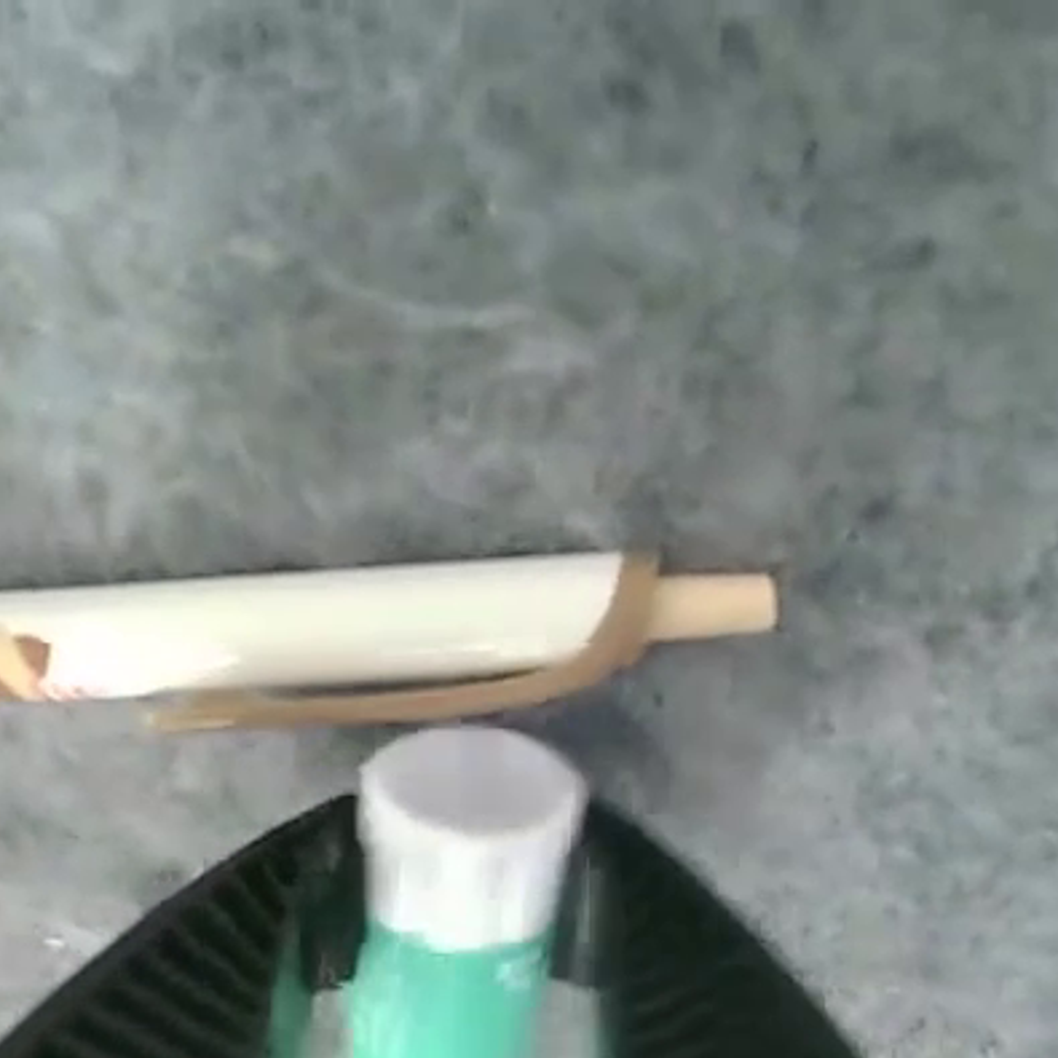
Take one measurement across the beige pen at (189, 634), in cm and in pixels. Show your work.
Physical size ≈ 1.4 cm
Endpoints: (186, 580), (195, 727)
Size in the image = √((195 − 186)² + (727 − 580)²) = 147 px
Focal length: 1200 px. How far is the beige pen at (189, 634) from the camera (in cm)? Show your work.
Distance = focal length × physical size ÷ size in the image = 1200 × 1.4 ÷ 147 = 11.4 cm
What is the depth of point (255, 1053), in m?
0.094
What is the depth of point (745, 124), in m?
0.100
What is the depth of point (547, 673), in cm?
11.0
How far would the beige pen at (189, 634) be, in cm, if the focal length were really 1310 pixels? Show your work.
Distance = focal length × physical size ÷ size in the image = 1310 × 1.4 ÷ 147 = 12.5 cm
